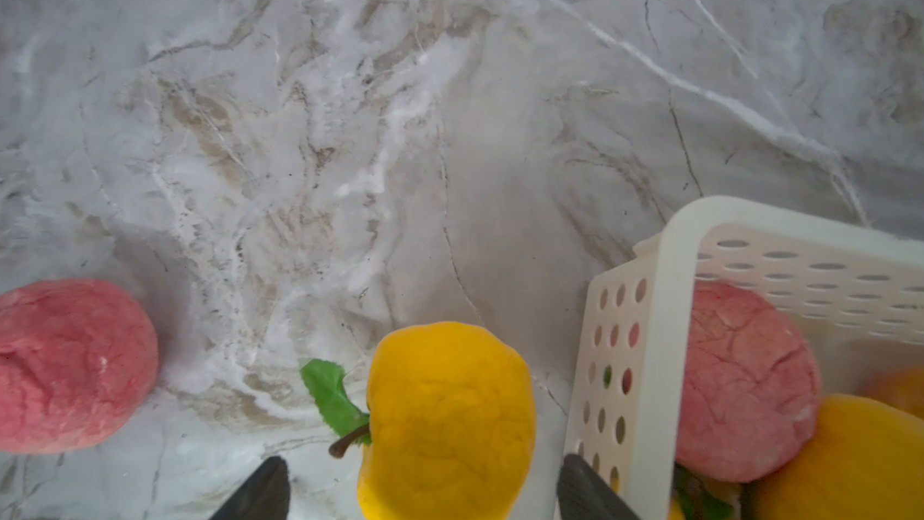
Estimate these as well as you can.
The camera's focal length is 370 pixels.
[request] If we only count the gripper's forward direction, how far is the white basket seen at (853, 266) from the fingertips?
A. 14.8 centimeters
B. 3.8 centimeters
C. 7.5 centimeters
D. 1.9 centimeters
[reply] B. 3.8 centimeters
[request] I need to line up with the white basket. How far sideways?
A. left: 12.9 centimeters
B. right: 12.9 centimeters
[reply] B. right: 12.9 centimeters
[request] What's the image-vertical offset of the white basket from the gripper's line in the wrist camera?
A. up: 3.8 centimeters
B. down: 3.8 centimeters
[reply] A. up: 3.8 centimeters
